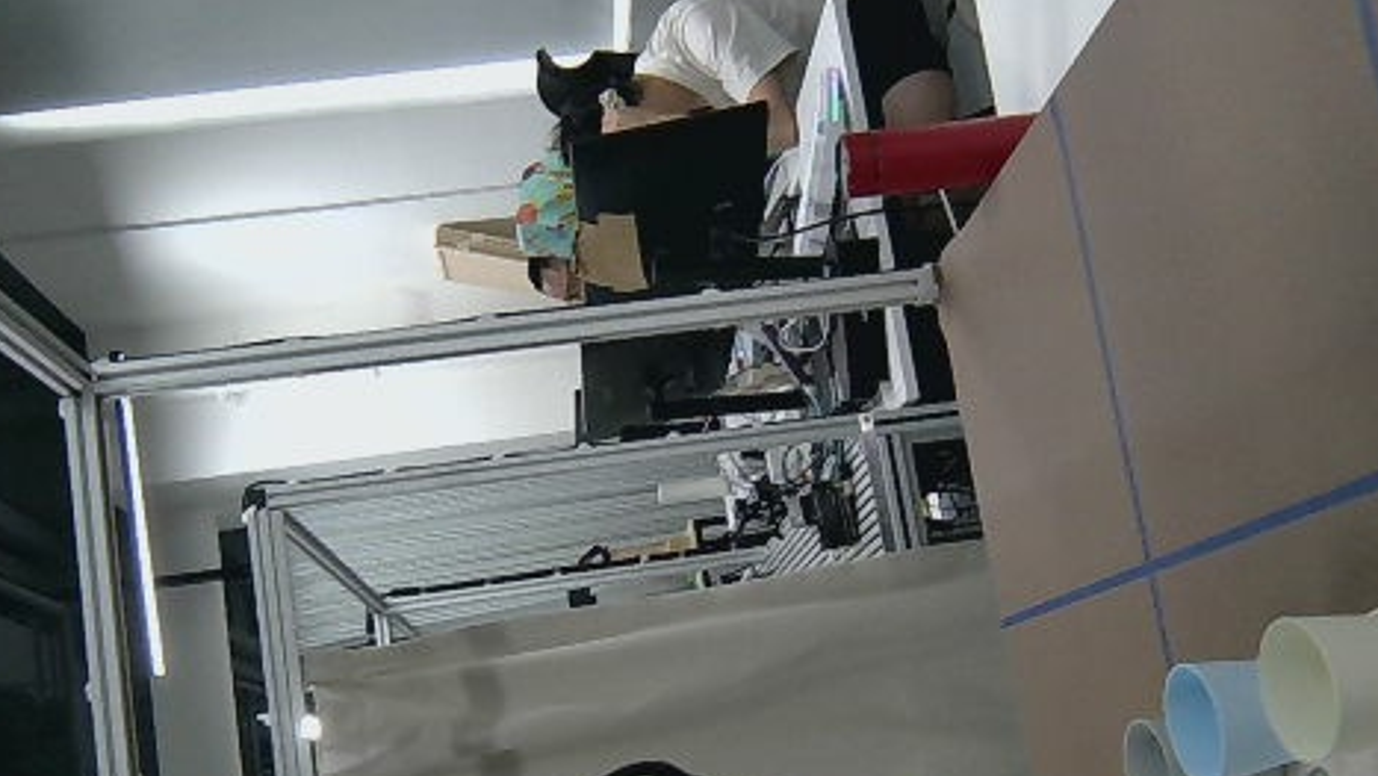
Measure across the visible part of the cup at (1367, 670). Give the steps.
Actual size ~ 6.6 cm
Edges: (1364, 616), (1372, 745)
Size in the image = sqrt((1372 - 1364)**2 + (745 - 616)**2) = 129 px
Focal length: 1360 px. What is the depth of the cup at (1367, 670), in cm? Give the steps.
Depth = focal length * actual size / size in the image = 1360 * 6.6 / 129 = 69.6 cm
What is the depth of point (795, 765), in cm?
200.2
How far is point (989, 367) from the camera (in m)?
1.38
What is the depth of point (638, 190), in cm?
222.9
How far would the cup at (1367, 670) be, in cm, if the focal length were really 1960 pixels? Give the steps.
Depth = focal length * actual size / size in the image = 1960 * 6.6 / 129 = 100.3 cm
